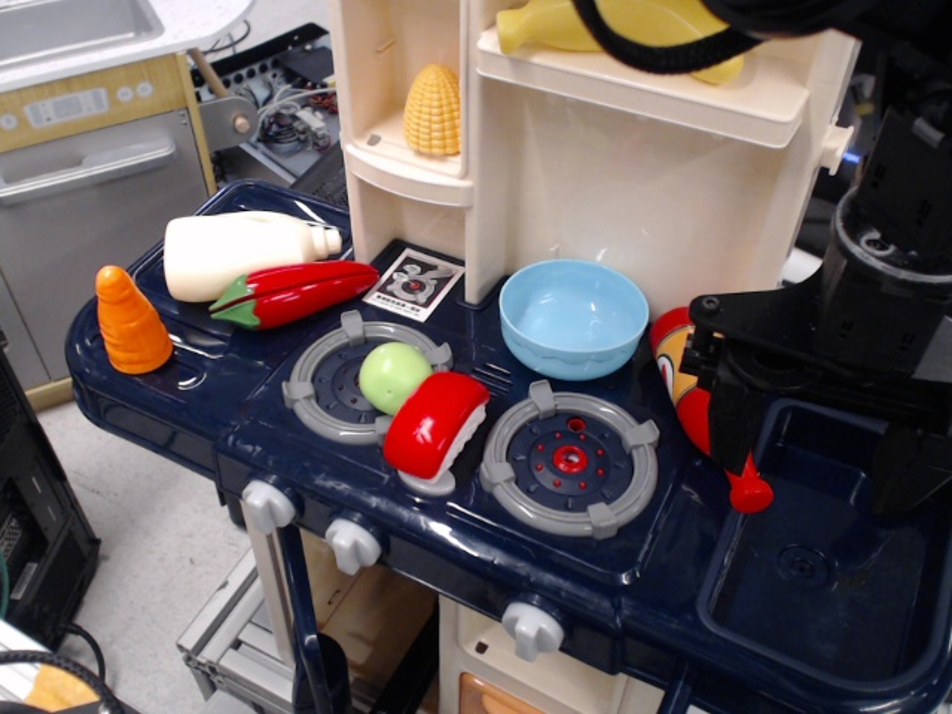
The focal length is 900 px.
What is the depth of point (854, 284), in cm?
24.1
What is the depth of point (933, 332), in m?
0.246
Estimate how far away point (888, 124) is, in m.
0.218
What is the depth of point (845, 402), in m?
0.284
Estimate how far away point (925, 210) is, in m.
0.216
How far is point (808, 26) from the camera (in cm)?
14.1
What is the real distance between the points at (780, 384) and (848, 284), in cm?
5.3
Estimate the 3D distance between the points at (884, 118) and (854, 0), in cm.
10.5
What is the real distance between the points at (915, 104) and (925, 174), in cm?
1.7
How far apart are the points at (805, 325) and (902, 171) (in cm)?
6.6
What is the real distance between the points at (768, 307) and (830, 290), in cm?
2.5
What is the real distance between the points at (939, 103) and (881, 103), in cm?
1.4
